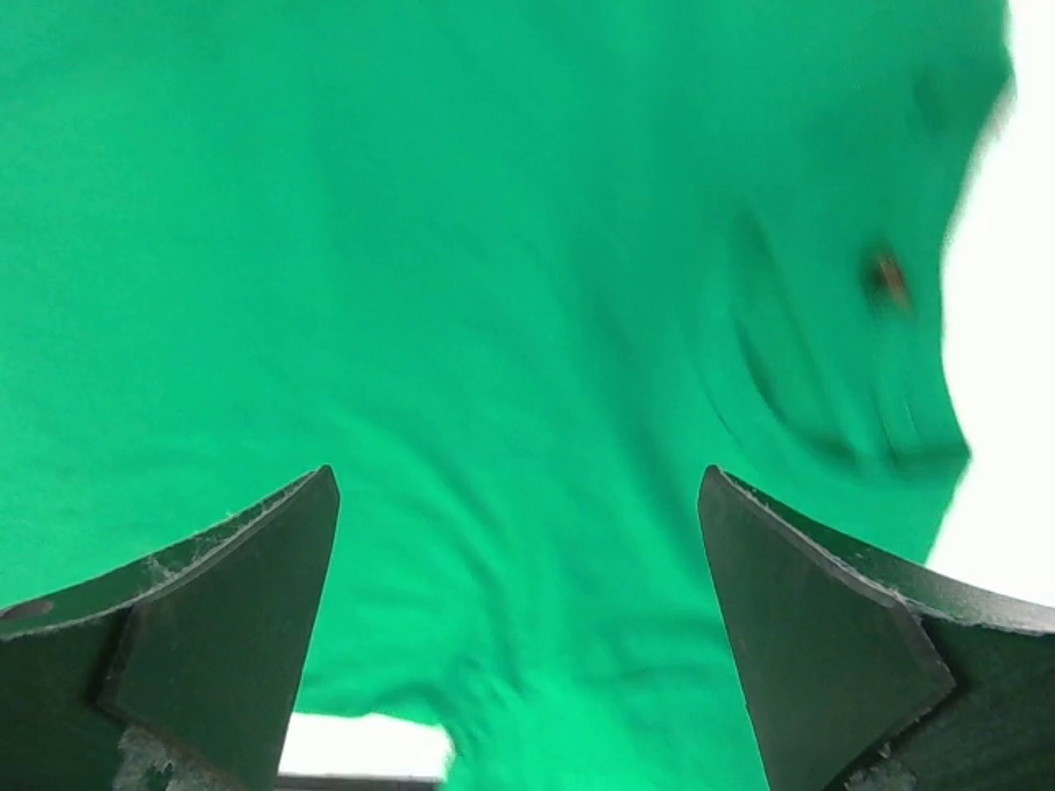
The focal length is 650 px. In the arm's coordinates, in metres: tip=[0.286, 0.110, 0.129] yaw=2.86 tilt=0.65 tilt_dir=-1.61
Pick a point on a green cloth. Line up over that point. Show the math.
Green cloth: at (518, 262)
Where the gripper would land: (569, 381)
Offset right in the picture ≈ -0.021 m
Offset up in the picture ≈ 0.046 m
Picture right, in the arm's axes = (cos(yaw), sin(yaw)) = (cos(2.86), sin(2.86)) = (-0.961, 0.278)
Picture up, in the arm's axes = (-sin(yaw), cos(yaw)) = (-0.278, -0.961)
Move = offset right · picture right + offset up · picture up = -0.021 · (-0.961, 0.278) + 0.046 · (-0.278, -0.961) = (0.007, -0.050) m
New position = tip + move = (0.286, 0.110) + (0.007, -0.050) = (0.293, 0.060) m
Distance to move = √(0.007² + (-0.050)²) = 0.050 m
Lined up before the move (within 0.02 m)? 0.050 ≥ 0.02, so no
